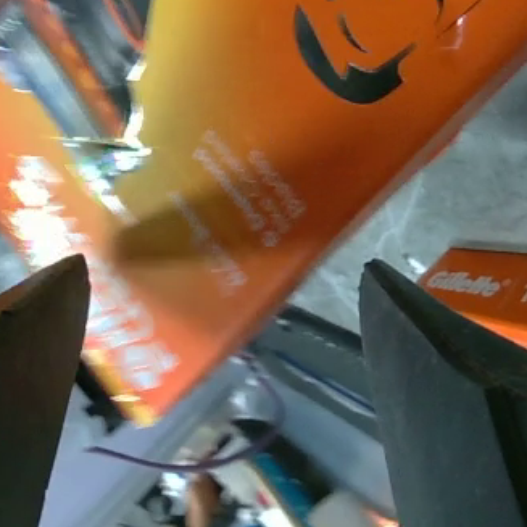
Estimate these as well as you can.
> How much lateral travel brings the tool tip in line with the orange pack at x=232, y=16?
Around 0.004 m to the right.
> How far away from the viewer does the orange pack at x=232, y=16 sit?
About 0.100 m.
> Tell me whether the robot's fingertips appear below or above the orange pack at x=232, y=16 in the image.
The robot's fingertips appear below the orange pack at x=232, y=16 in the image.
